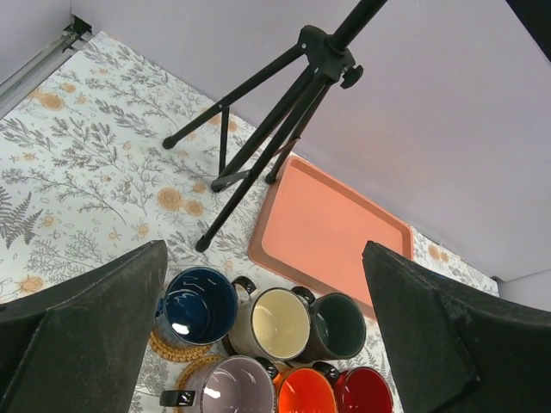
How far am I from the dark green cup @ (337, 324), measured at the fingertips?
Distance is 16.7 in.

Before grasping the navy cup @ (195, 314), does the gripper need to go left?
Yes.

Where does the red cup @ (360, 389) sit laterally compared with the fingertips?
Close to 5.2 in to the right.

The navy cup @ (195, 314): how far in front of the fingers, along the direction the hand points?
Still 3.9 in.

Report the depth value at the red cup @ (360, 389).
About 18.8 in.

